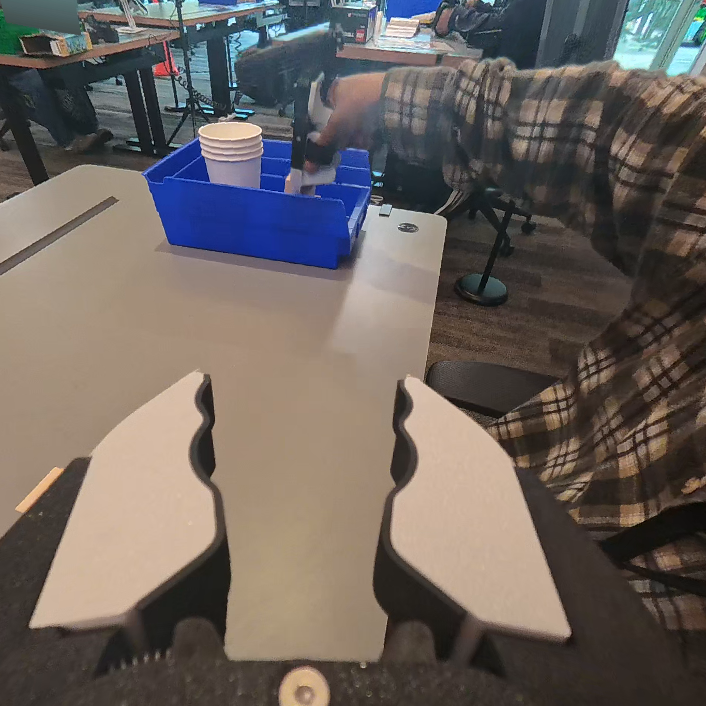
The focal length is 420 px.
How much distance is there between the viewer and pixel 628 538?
0.931 feet

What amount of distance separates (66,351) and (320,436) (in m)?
0.304

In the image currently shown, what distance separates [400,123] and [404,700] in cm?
54.5

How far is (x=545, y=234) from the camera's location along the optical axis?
2.685 metres

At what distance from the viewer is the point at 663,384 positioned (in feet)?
1.120

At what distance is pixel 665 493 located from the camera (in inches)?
11.07

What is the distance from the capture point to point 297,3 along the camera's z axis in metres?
3.634

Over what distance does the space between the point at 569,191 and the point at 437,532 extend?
453 millimetres

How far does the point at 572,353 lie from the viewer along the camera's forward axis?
1.807 metres

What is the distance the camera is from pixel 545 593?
0.064 m

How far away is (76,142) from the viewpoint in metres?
3.137

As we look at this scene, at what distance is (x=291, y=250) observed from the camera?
0.617 metres

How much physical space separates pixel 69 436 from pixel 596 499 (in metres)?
0.442

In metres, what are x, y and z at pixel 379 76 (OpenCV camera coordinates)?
(0.023, -0.294, 0.510)

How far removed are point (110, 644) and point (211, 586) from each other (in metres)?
0.018

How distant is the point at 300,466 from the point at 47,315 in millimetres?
379

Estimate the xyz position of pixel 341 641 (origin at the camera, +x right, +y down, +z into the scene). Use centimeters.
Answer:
(-0.8, 19.1, 25.0)

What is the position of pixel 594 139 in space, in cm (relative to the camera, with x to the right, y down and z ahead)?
(20.0, -17.5, 41.0)
